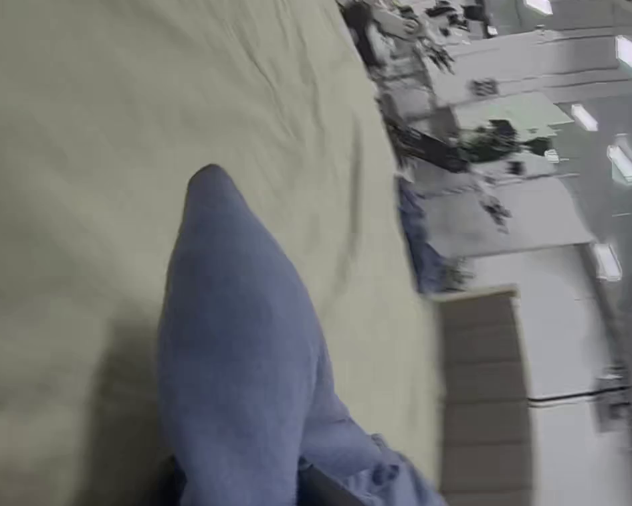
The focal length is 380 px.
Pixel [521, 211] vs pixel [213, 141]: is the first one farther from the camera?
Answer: Yes.
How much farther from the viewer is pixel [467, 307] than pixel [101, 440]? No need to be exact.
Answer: ~58 inches.
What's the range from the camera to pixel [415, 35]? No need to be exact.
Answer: ~143 inches.
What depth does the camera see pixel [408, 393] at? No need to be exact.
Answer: ~29 inches.
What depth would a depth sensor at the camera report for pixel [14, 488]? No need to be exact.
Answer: ~3 inches.
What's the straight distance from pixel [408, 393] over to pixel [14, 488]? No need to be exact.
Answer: ~30 inches.
